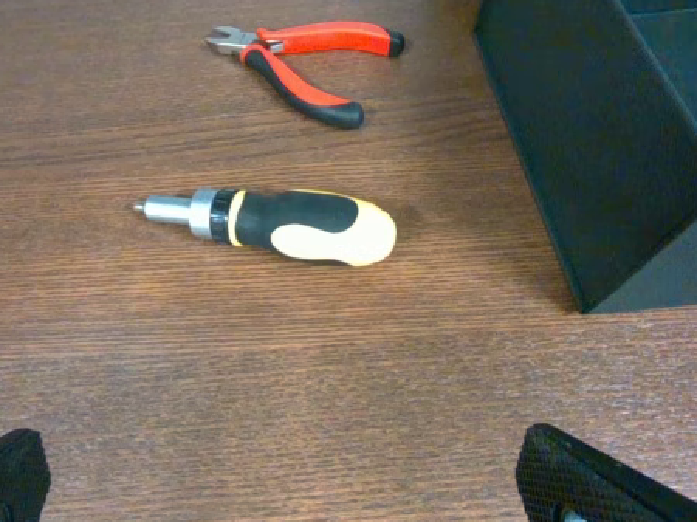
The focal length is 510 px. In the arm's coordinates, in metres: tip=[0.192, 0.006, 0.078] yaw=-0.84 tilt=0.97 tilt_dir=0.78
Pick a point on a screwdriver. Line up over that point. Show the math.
Screwdriver: at (307, 223)
Where the gripper would land: (301, 503)
Gap right in the image ≈ 0.005 m
Gap up in the image ≈ 0.098 m
Image right, in the arm's axes = (cos(yaw), sin(yaw)) = (cos(-0.84), sin(-0.84)) = (0.667, -0.745)
Image up, in the arm's axes = (-sin(yaw), cos(yaw)) = (0.745, 0.667)
Move = gap right × image right + gap up × image up = 0.005 × (0.667, -0.745) + 0.098 × (0.745, 0.667) = (0.076, 0.062) m
Target = tip + move = (0.192, 0.006) + (0.076, 0.062) = (0.268, 0.068) m
Length of the move = √(0.076² + 0.062²) = 0.098 m
Lined up already (within 0.02 m)? 0.098 ≥ 0.02, so no
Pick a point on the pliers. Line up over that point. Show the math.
Pliers: at (324, 36)
Where the gripper would land: (301, 503)
Gap right in the image ≈ 0.015 m
Gap up in the image ≈ 0.237 m
Image right, in the arm's axes = (cos(yaw), sin(yaw)) = (cos(-0.84), sin(-0.84)) = (0.667, -0.745)
Image up, in the arm's axes = (-sin(yaw), cos(yaw)) = (0.745, 0.667)
Move = gap right × image right + gap up × image up = 0.015 × (0.667, -0.745) + 0.237 × (0.745, 0.667) = (0.187, 0.147) m
Target = tip + move = (0.192, 0.006) + (0.187, 0.147) = (0.379, 0.153) m
Length of the move = √(0.187² + 0.147²) = 0.238 m
Lined up already (within 0.02 m)? 0.238 ≥ 0.02, so no
